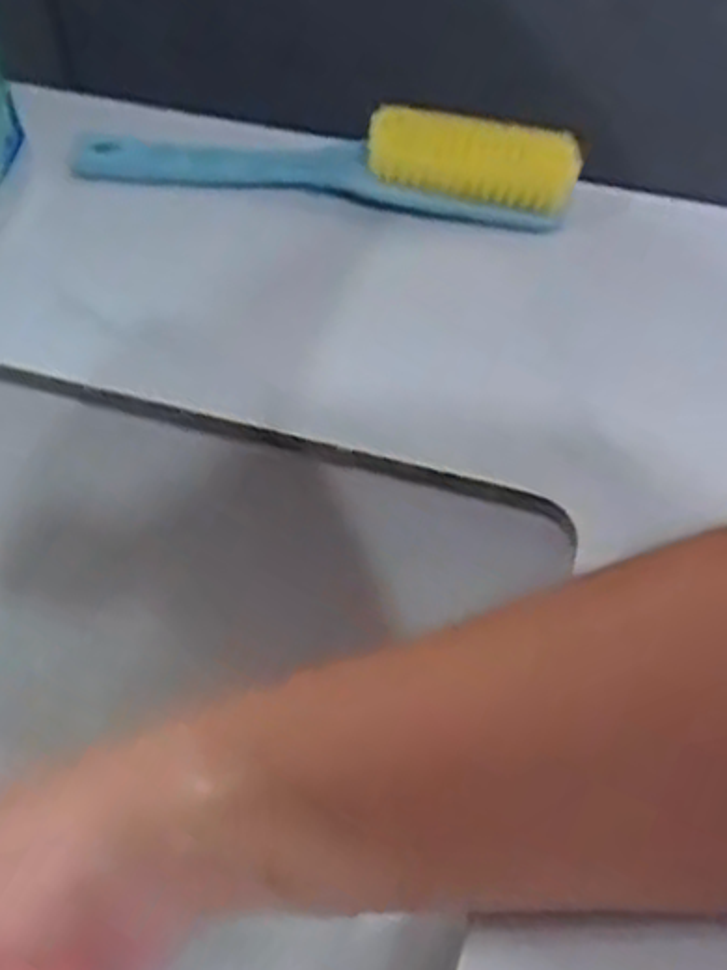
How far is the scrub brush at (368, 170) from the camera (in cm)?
56.1
